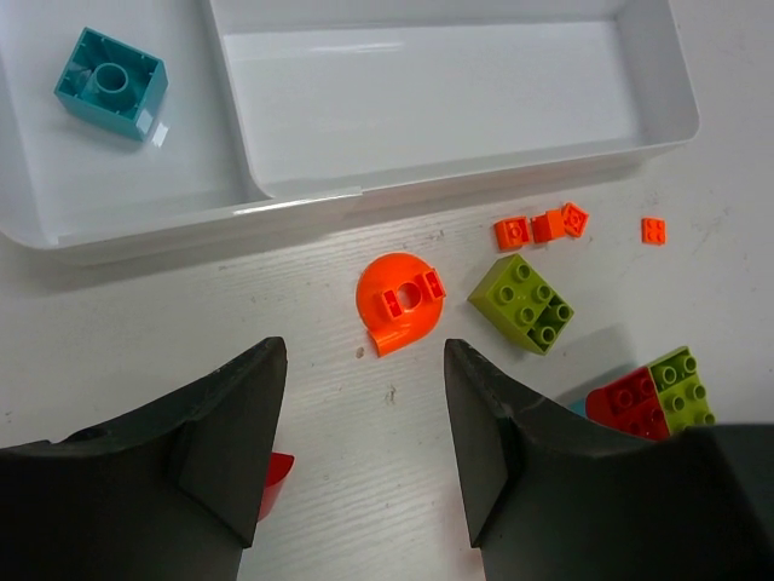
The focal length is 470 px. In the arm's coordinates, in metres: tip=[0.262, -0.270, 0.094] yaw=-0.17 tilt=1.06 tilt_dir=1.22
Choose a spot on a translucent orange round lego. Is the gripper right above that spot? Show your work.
Translucent orange round lego: at (402, 293)
Spot straight below the gripper: (324, 355)
Error right in the picture ≈ 0.037 m
Error up in the picture ≈ 0.032 m
Picture right, in the arm's axes = (cos(yaw), sin(yaw)) = (cos(-0.17), sin(-0.17)) = (0.986, -0.169)
Picture up, in the arm's axes = (-sin(yaw), cos(yaw)) = (0.169, 0.986)
Move = error right × picture right + error up × picture up = 0.037 × (0.986, -0.169) + 0.032 × (0.169, 0.986) = (0.042, 0.025) m
Target = tip + move = (0.262, -0.270) + (0.042, 0.025) = (0.304, -0.245) m
Distance to move = √(0.042² + 0.025²) = 0.049 m
Lined up (within 0.02 m)? 0.049 ≥ 0.02, so no
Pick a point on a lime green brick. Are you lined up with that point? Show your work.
Lime green brick: at (514, 297)
Spot straight below the gripper: (324, 355)
Error right in the picture ≈ 0.094 m
Error up in the picture ≈ 0.029 m
Picture right, in the arm's axes = (cos(yaw), sin(yaw)) = (cos(-0.17), sin(-0.17)) = (0.986, -0.169)
Picture up, in the arm's axes = (-sin(yaw), cos(yaw)) = (0.169, 0.986)
Move = error right × picture right + error up × picture up = 0.094 × (0.986, -0.169) + 0.029 × (0.169, 0.986) = (0.098, 0.013) m
Target = tip + move = (0.262, -0.270) + (0.098, 0.013) = (0.360, -0.257) m
Distance to move = √(0.098² + 0.013²) = 0.099 m
Lined up (within 0.02 m)? 0.099 ≥ 0.02, so no
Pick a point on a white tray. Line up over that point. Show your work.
White tray: at (321, 103)
Spot straight below the gripper: (324, 355)
Error right in the picture ≈ -0.005 m
Error up in the picture ≈ 0.129 m
Picture right, in the arm's axes = (cos(yaw), sin(yaw)) = (cos(-0.17), sin(-0.17)) = (0.986, -0.169)
Picture up, in the arm's axes = (-sin(yaw), cos(yaw)) = (0.169, 0.986)
Move = error right × picture right + error up × picture up = -0.005 × (0.986, -0.169) + 0.129 × (0.169, 0.986) = (0.017, 0.128) m
Target = tip + move = (0.262, -0.270) + (0.017, 0.128) = (0.279, -0.142) m
Distance to move = √(0.017² + 0.128²) = 0.129 m
Already lined up (within 0.02 m)? 0.129 ≥ 0.02, so no
